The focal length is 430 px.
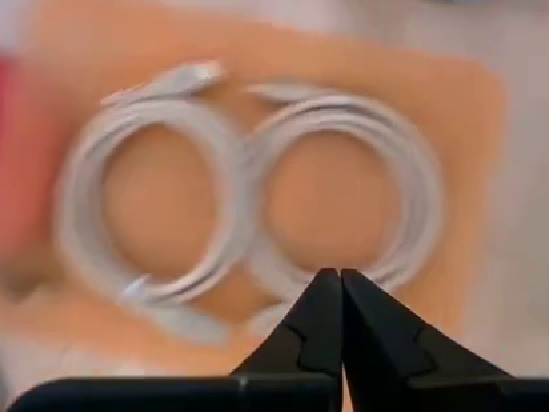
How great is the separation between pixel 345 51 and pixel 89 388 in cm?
27.5

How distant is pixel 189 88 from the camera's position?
10.88 inches

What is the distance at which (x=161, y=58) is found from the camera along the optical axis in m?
0.290

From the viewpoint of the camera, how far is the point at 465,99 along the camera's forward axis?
10.62 inches

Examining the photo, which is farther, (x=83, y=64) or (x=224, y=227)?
(x=83, y=64)

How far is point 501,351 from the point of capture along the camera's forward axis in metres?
0.261

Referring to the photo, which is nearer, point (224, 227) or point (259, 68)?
point (224, 227)

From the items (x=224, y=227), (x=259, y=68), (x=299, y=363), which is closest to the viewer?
(x=299, y=363)

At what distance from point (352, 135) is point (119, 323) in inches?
7.63

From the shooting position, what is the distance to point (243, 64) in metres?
0.284

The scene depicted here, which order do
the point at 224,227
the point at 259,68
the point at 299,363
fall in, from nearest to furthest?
1. the point at 299,363
2. the point at 224,227
3. the point at 259,68

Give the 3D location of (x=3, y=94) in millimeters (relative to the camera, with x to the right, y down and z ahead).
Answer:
(-168, -69, 274)

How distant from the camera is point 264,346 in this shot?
0.068 metres

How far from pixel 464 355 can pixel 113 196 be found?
262 mm

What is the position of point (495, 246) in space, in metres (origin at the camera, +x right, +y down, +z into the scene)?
(0.139, 0.025, 0.264)

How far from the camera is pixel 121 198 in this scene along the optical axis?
11.23 inches

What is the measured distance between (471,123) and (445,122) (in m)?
0.016

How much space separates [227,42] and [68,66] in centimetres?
10.8

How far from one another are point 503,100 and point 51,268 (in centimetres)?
31.2

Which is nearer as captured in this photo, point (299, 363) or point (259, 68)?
point (299, 363)

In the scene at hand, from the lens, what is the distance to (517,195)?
26.4 cm

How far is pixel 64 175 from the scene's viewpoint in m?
0.273

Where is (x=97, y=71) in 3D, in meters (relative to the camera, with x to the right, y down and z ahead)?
(-0.118, -0.090, 0.294)
